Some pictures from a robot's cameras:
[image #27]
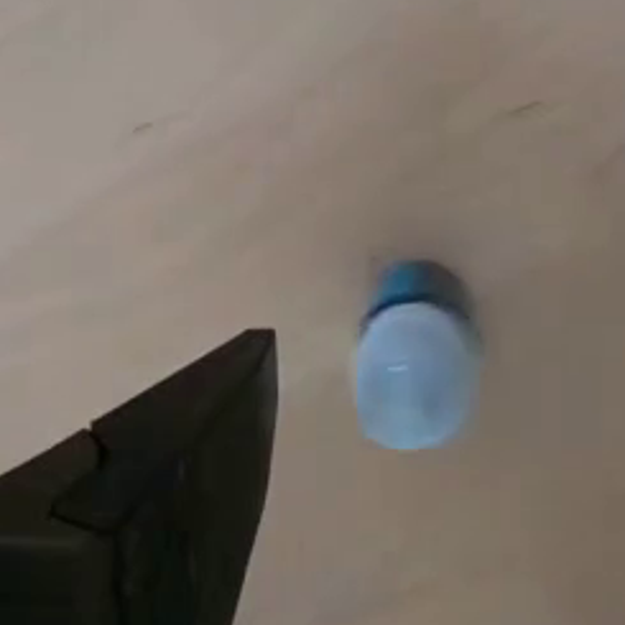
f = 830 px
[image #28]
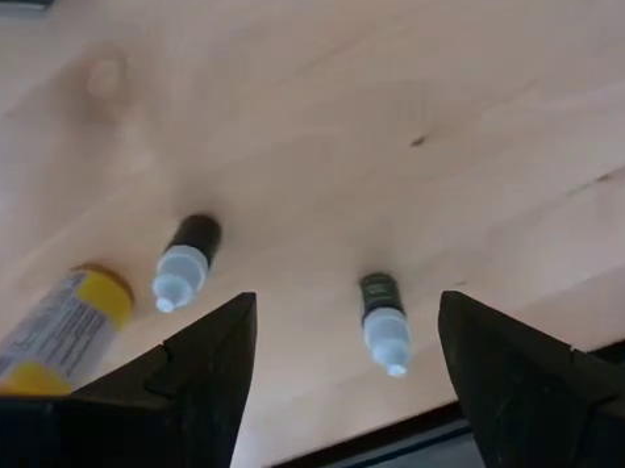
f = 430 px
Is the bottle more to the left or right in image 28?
left
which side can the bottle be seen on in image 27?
right
